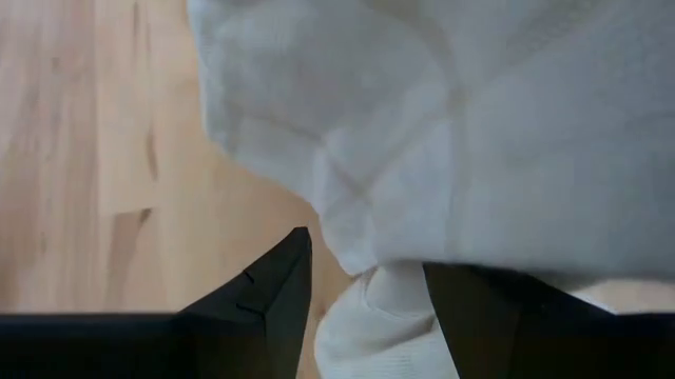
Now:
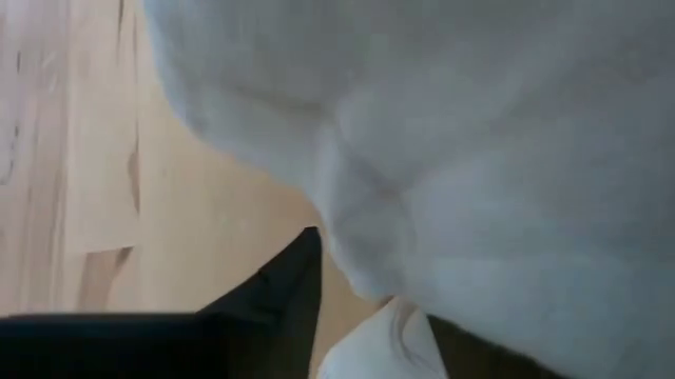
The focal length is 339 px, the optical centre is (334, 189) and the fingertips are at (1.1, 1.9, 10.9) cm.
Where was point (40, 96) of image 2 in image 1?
[73, 91]
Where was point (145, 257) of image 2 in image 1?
[163, 219]
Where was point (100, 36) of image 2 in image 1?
[120, 41]
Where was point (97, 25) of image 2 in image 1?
[117, 32]
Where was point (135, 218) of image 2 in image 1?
[153, 183]
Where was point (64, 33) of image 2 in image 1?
[90, 39]
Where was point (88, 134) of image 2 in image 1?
[113, 119]
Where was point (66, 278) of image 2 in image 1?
[101, 239]
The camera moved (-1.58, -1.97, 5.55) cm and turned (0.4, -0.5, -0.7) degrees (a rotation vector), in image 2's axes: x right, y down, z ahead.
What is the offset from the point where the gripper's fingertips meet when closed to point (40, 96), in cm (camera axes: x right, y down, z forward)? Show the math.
Same point in image 1: (73, 91)
Lens distortion: small
Without the rotation = (73, 91) rotated by (-0.4, 0.5, 0.7) degrees = (79, 91)
Parallax in x = 79 − 40 = 39 px
Pixels from centre = 79 − 334 = -255 px
Depth = (focal length × move right − pixels from centre × move ahead) / parallax = (339 × (-1.58) − (-255) × 5.55) / 39 = (-535.62 − (-1415.25)) / 39 = 879.63 / 39 = 22.6 cm
Right of the camera ≈ -19.8 cm
Down from the camera ≈ -6.3 cm
From the fingertips = (right, down, depth) − fingertips = (-19.8, -6.3, 22.6) − (1.1, 1.9, 10.9) = (-20.9, -8.2, 11.7) cm
Would closing now pinch that exact spot? no
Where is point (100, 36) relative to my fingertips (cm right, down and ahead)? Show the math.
Same point in image 1: (120, 41)
Lens distortion: small
Without the rotation = (120, 41) rotated by (-0.4, 0.5, 0.7) degrees = (127, 42)
Parallax in x = 127 − 100 = 27 px
Pixels from centre = 127 − 334 = -207 px
Depth = (focal length × move right − pixels from centre × move ahead) / parallax = (339 × (-1.58) − (-207) × 5.55) / 27 = (-535.62 − (-1148.85)) / 27 = 613.23 / 27 = 22.7 cm
Right of the camera ≈ -15.8 cm
Down from the camera ≈ -10.4 cm
From the fingertips = (right, down, depth) − fingertips = (-15.8, -10.4, 22.7) − (1.1, 1.9, 10.9) = (-16.9, -12.3, 11.8) cm
Would closing now pinch that exact spot? no
